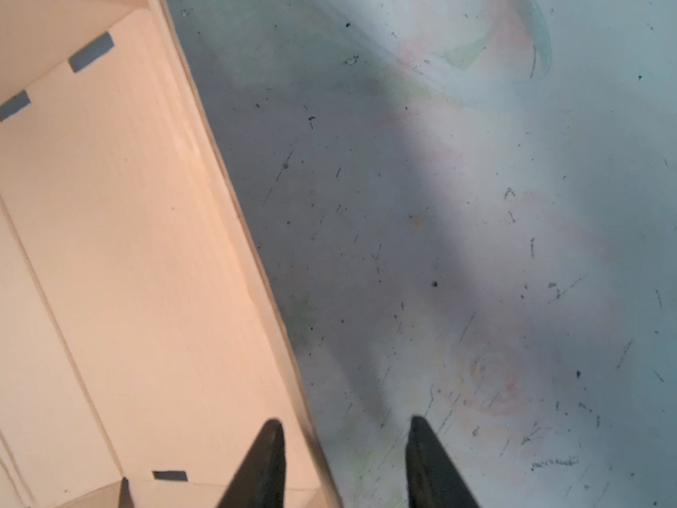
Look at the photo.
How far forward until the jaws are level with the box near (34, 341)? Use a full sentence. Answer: The gripper's remaining advance to be level with the box is 2.7 in.
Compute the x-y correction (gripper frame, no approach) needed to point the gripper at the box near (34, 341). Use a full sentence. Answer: To line the gripper up with the box near (34, 341) in its own frame, it should move 5.5 in left and 1.5 in down.
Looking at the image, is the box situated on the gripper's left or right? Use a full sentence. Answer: To line up with the box, the gripper must shift left.
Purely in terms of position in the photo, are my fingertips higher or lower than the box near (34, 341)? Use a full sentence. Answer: The fingertips are lower in the photo.
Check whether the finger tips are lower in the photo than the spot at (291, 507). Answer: No.
